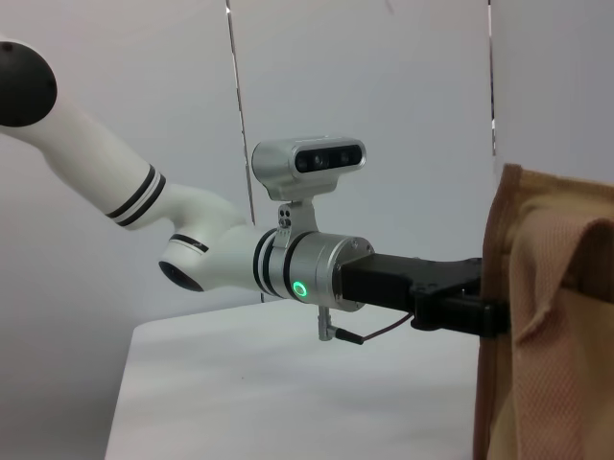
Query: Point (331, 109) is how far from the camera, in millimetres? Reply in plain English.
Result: The z-distance from the camera to point (331, 109) is 863 millimetres.
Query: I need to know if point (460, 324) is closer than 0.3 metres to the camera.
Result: Nope.
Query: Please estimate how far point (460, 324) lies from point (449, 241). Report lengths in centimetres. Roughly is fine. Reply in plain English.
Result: The Euclidean distance from point (460, 324) to point (449, 241) measures 58 centimetres.
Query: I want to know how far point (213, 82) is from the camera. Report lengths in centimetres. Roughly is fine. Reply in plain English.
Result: The distance between the lens and point (213, 82) is 82 centimetres.
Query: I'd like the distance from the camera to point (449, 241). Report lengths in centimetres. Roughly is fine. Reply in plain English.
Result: From the lens, point (449, 241) is about 95 centimetres away.
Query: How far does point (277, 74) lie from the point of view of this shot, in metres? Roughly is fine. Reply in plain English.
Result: Seen from the camera, point (277, 74) lies at a depth of 0.83 metres.
